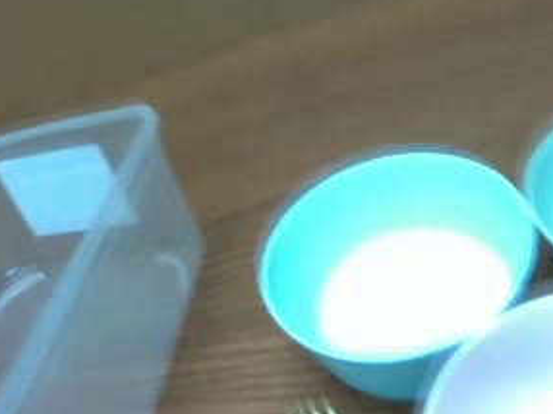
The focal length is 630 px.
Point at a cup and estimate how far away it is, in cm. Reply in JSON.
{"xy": [395, 266], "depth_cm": 32.2}
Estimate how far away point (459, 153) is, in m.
0.379
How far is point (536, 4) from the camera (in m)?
0.493
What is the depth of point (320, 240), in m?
0.313
